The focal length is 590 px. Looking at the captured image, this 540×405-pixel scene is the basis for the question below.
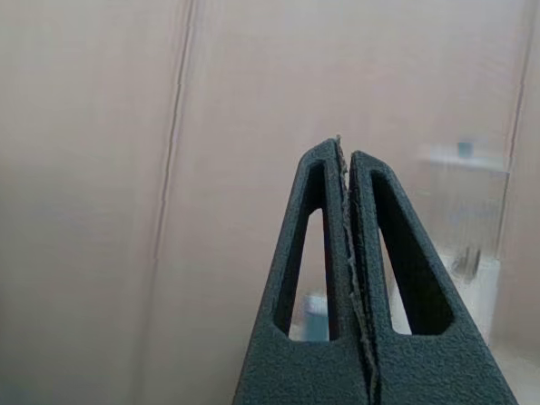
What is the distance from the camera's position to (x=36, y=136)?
4.636ft

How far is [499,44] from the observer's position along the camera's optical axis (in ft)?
4.58

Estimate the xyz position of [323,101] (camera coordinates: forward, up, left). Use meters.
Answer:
(1.429, 0.248, -0.131)

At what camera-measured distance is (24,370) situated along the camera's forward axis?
1526 mm

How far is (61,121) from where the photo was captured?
1412 millimetres

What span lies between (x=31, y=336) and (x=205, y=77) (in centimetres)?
78.2

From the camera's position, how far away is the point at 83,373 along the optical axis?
60.80 inches

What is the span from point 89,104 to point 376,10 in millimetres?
718

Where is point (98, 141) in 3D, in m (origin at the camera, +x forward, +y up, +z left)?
(1.430, 0.150, 0.411)

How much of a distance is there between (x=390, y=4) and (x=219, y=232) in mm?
693

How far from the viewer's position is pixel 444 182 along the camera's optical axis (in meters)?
1.26

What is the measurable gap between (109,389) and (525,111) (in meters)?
1.27

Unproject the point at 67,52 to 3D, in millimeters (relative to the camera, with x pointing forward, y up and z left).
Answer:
(1382, 353, 472)

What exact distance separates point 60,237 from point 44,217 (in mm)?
62

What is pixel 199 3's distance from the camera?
4.520 ft

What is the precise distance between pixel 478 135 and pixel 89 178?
37.57 inches

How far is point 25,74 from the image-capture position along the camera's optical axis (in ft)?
4.54

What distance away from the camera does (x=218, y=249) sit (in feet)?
4.93
